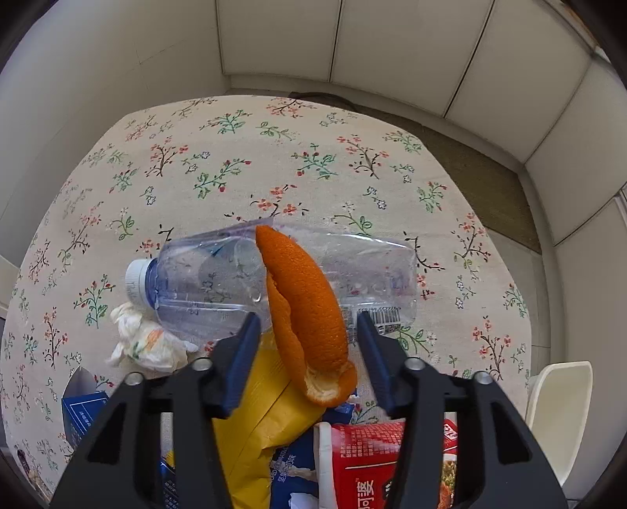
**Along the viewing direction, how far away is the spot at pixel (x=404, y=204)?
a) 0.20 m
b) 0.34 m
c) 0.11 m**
a

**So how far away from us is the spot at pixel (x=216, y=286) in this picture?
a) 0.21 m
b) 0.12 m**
b

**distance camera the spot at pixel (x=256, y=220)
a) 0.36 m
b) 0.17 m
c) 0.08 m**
b

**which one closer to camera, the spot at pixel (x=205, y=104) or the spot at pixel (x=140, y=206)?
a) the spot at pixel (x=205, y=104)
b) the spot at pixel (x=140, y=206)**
b

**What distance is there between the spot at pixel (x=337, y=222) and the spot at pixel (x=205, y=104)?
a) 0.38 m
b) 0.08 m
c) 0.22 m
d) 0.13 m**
c

